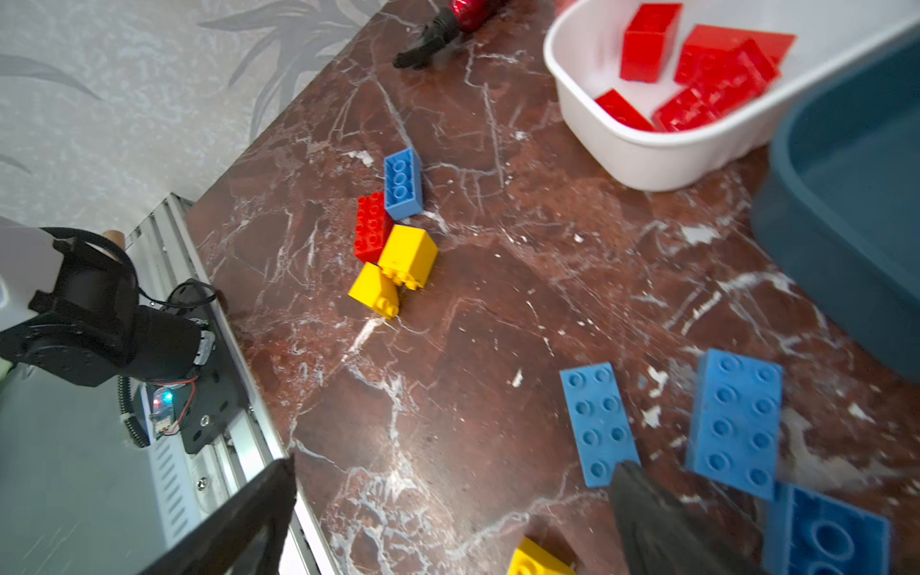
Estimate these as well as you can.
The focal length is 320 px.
If a scanner swept across the photo starting from its right edge, which would it reach first, the blue studded rectangular brick located at x=822, y=535 or the yellow brick located at x=410, y=250?
a) the blue studded rectangular brick
b) the yellow brick
Answer: a
Which edge of the image, left or right, should be trimmed inward to remove the blue studded rectangular brick located at x=822, y=535 while keeping the yellow brick located at x=410, y=250?
a) right
b) left
Answer: a
Suppose a person claims the blue studded rectangular brick located at x=822, y=535 is farther from the lens than the yellow brick located at x=410, y=250. Is that person right or wrong?
a) wrong
b) right
Answer: a
Adding atmospheric haze in post, where far objects fade toward gray, which of the blue studded rectangular brick located at x=822, y=535 or the yellow brick located at x=410, y=250 would fade more toward gray?
a) the yellow brick
b) the blue studded rectangular brick
Answer: a
